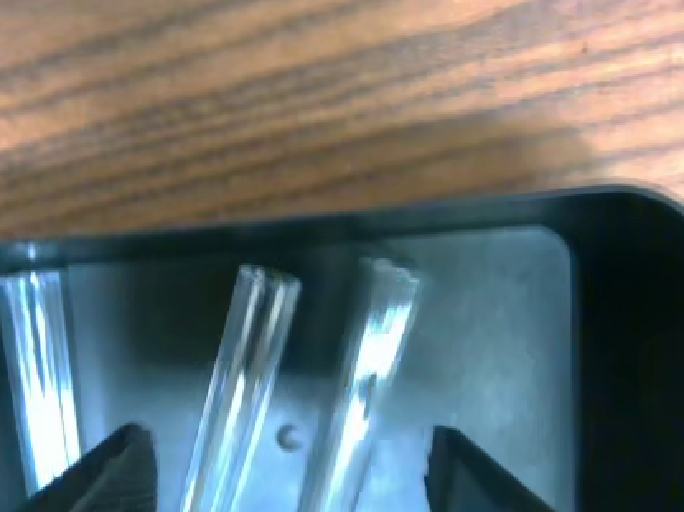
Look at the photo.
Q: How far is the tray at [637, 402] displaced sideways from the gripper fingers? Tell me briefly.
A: About 8.0 centimeters right, I think.
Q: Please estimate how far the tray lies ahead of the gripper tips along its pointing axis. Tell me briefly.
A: Around 3.2 centimeters forward.
